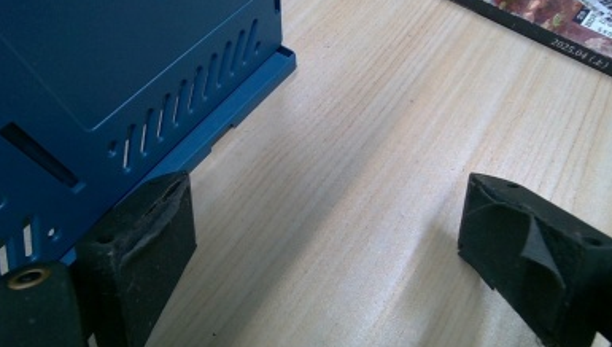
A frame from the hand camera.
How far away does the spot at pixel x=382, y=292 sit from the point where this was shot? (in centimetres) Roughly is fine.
Roughly 10 cm.
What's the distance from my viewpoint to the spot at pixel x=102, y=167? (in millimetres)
Roughly 90 mm.
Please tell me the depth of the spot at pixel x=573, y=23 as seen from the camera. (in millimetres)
Roughly 142 mm.
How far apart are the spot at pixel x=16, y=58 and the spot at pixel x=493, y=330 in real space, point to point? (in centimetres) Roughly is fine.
Roughly 12 cm.
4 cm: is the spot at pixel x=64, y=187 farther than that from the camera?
Yes.
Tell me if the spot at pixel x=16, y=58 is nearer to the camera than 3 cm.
No.
